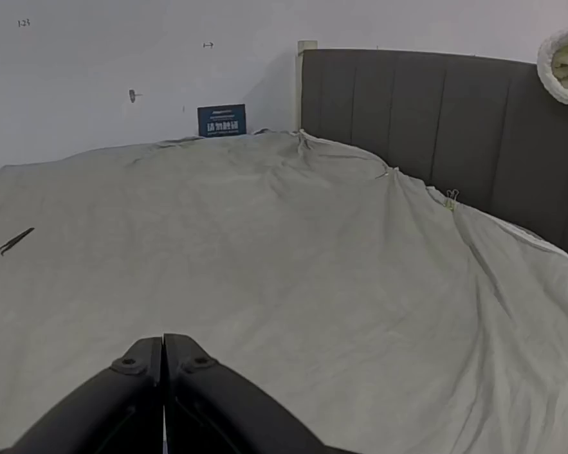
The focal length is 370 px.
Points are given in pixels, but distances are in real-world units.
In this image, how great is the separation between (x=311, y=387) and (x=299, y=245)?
26.5 cm

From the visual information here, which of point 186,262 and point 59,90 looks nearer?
point 186,262

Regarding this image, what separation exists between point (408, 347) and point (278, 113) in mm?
1087

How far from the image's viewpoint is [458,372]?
369 millimetres

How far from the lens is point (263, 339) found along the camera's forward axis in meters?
0.408

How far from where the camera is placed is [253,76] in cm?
122.6

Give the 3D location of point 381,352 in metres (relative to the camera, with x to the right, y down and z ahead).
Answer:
(0.115, 0.140, 0.400)

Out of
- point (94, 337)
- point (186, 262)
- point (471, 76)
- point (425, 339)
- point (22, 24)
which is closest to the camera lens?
point (94, 337)

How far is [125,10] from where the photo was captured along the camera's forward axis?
93.5 centimetres

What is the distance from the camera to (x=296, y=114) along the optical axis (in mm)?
1346

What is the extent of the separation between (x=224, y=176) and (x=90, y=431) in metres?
0.801

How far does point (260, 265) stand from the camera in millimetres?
532

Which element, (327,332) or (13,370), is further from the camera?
(327,332)

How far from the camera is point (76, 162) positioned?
0.932m

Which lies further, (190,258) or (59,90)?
(59,90)

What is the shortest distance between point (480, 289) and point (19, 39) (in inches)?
51.48

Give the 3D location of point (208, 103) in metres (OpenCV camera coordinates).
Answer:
(-0.248, -0.427, 1.193)

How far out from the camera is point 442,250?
575 mm

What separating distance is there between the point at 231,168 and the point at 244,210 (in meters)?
0.245

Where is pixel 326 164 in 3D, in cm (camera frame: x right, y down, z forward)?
(10.7, -14.9, 90.0)

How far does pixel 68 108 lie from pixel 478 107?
112.7 centimetres

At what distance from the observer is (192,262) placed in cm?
52.4

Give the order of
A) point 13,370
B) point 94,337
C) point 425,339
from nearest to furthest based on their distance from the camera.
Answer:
1. point 13,370
2. point 94,337
3. point 425,339
